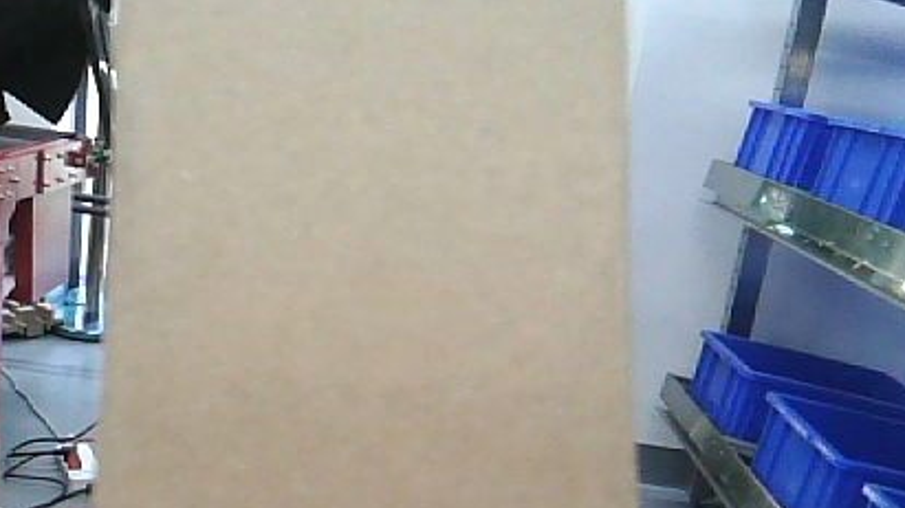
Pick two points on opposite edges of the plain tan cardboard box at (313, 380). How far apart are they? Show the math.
Real size ≈ 4.2 cm
Endpoints: (106, 380), (628, 380)
Apparent size = 628 - 106 = 522 px
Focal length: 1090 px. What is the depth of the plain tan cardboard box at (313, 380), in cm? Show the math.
Distance = focal length * real size / apparent size = 1090 * 4.2 / 522 = 8.8 cm
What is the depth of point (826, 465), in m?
1.881
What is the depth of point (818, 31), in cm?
241.5
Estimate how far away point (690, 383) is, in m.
2.695
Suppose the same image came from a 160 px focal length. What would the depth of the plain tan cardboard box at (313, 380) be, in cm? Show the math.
Distance = focal length * real size / apparent size = 160 * 4.2 / 522 = 1.3 cm
